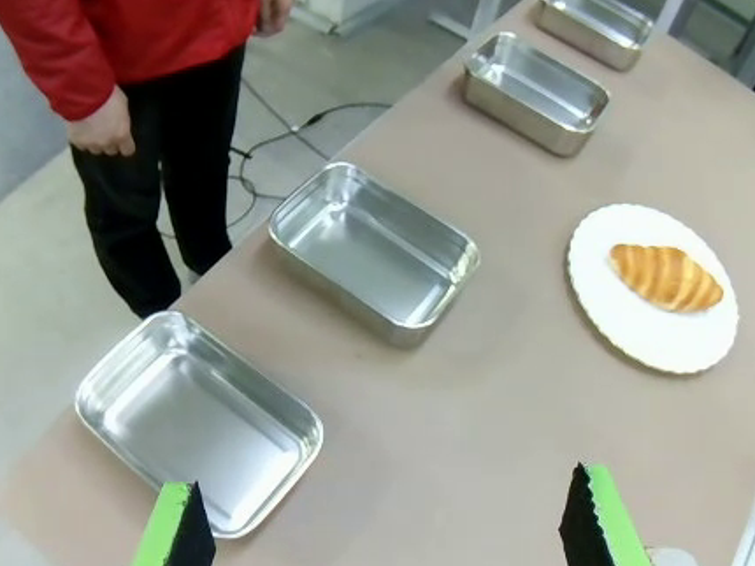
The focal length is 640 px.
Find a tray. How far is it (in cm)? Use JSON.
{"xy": [174, 401], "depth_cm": 54.7}
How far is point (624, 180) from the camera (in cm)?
75.7
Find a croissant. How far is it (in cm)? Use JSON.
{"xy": [659, 273], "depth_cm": 63.8}
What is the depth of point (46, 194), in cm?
176.7
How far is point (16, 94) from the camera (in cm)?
197.7
